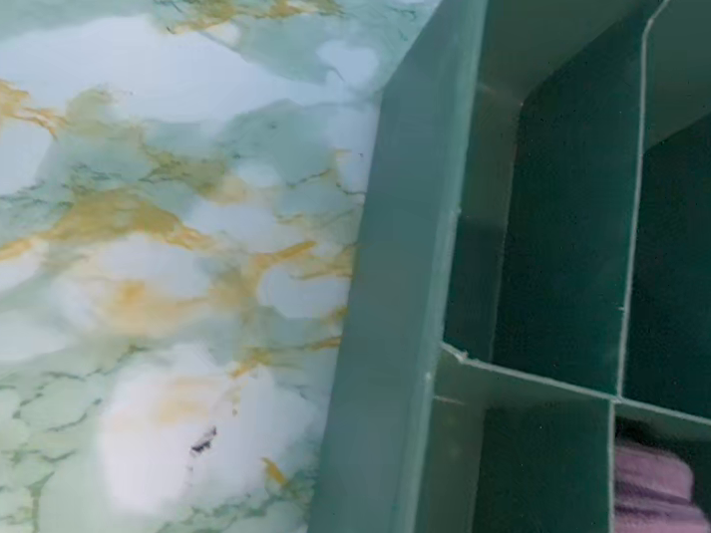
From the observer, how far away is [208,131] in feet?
0.69

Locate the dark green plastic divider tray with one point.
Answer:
[411,250]

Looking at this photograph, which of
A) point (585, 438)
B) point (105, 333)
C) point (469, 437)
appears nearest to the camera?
point (585, 438)

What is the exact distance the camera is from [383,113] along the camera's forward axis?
0.726 feet

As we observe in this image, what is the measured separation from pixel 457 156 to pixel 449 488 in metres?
0.12

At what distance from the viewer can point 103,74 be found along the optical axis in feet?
0.67

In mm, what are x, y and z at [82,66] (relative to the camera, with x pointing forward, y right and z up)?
(202, -77, 54)

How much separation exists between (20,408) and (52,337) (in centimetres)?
1.9

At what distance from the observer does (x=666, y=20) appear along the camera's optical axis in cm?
19.8

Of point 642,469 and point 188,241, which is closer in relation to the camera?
point 642,469

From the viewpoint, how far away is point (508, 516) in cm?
19.4

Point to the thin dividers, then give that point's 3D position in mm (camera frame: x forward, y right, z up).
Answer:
[624, 193], at (180, 75, 19)

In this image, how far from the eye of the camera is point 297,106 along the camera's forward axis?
22.3 centimetres

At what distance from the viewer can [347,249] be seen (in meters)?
0.22

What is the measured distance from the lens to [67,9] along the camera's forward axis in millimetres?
203

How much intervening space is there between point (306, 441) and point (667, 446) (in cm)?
11.4

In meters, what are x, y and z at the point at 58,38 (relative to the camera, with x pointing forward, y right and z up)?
(0.201, -0.084, 0.061)

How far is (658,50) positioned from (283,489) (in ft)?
0.57

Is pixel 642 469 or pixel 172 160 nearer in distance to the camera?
pixel 642 469
